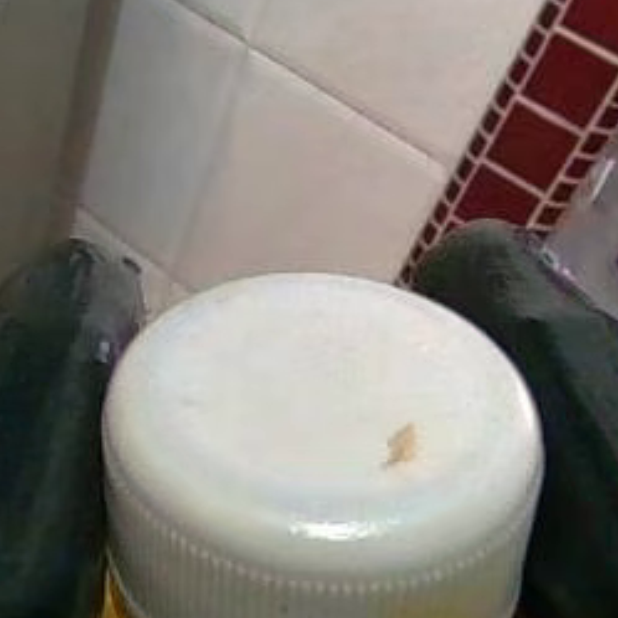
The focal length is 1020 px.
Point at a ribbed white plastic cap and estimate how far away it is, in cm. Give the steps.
Location: (321, 445)
Edges: (107, 492), (537, 492)
Span in the image = 537 - 107 = 430 px
True span: about 2.6 cm
Depth = focal length * true span / span in the image = 1020 * 2.6 / 430 = 6.2 cm
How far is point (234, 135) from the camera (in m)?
0.744
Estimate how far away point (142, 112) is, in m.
0.792
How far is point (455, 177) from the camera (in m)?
0.640
